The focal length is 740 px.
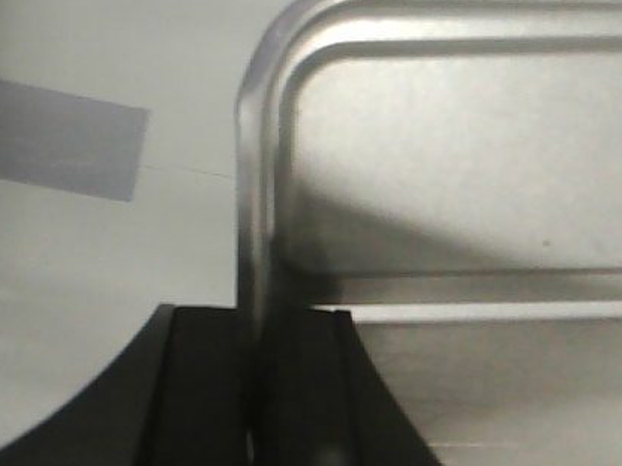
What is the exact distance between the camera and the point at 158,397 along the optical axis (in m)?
0.089

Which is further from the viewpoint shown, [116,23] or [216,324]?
[116,23]

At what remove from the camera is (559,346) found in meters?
0.169

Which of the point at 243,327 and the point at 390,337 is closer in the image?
the point at 243,327

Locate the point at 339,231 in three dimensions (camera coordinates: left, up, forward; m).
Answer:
(-0.005, 0.000, 0.140)

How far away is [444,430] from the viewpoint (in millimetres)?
166

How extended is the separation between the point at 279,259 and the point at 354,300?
0.020 metres

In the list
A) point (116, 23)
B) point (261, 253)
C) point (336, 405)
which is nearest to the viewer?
point (336, 405)

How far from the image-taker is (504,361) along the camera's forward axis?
0.167 meters

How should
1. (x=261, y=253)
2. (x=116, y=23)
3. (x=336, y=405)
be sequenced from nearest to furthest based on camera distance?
(x=336, y=405)
(x=261, y=253)
(x=116, y=23)

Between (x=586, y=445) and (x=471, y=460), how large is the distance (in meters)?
0.029

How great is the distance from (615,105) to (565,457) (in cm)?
8.0

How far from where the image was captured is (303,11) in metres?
0.124

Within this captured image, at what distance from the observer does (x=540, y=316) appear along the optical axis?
162 mm

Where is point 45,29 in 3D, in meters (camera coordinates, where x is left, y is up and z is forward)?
(0.380, 0.293, 1.024)

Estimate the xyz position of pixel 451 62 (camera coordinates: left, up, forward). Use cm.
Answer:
(-2.6, 3.2, 13.9)

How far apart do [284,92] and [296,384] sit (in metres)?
0.056

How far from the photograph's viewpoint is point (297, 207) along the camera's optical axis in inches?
5.34

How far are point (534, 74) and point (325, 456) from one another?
9.2cm

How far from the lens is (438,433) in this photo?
0.539ft

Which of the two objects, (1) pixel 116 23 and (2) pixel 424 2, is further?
(1) pixel 116 23

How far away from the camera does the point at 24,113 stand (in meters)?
1.035

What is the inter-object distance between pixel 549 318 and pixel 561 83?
50 millimetres
